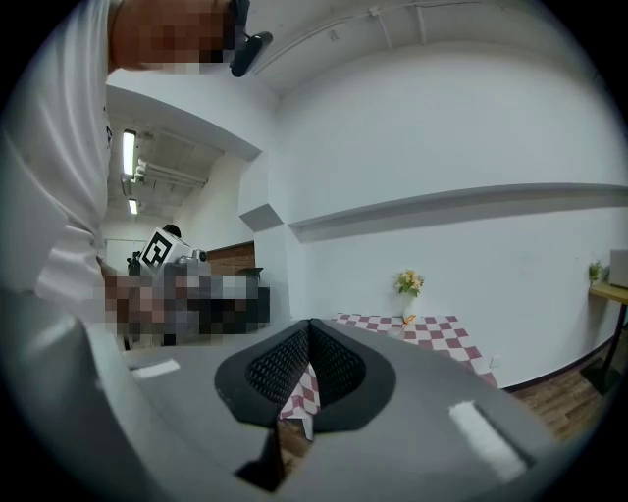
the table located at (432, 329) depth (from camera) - 615 millimeters
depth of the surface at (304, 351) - 97 millimeters
